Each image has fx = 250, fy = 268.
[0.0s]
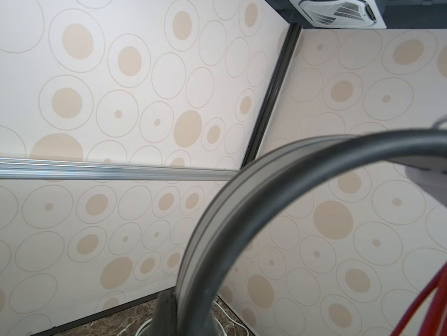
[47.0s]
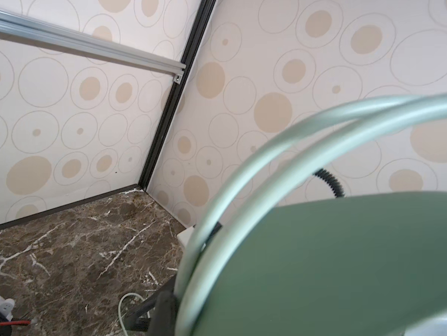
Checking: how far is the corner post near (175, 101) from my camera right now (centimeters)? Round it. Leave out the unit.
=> 85
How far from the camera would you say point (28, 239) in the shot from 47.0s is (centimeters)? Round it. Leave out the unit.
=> 52
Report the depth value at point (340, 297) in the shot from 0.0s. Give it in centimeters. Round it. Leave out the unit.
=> 79
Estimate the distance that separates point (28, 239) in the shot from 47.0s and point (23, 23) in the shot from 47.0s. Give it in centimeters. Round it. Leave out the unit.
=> 43
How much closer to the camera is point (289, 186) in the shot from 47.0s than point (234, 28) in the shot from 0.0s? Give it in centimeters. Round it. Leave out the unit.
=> 64
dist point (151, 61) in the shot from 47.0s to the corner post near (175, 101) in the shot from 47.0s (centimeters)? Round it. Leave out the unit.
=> 20
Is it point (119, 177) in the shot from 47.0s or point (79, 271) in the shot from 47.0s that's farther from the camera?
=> point (119, 177) in the shot from 47.0s
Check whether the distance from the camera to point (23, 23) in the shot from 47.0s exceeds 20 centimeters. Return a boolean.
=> True
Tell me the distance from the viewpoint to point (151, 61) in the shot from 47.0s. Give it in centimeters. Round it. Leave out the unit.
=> 66
